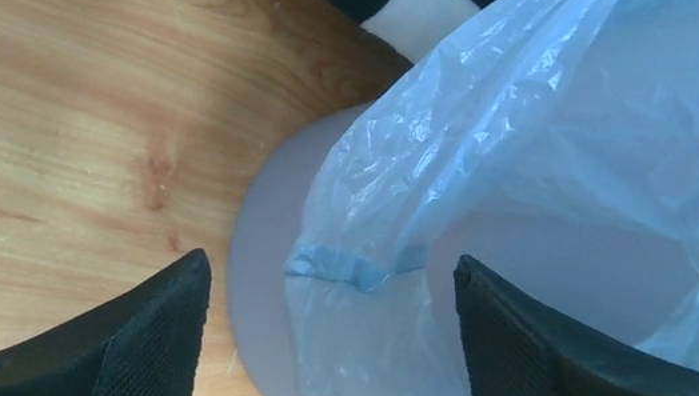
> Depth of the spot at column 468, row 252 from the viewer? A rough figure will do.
Approximately 141 millimetres.
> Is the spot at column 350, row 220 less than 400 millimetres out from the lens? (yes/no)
Yes.
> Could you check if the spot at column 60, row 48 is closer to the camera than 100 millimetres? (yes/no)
No.
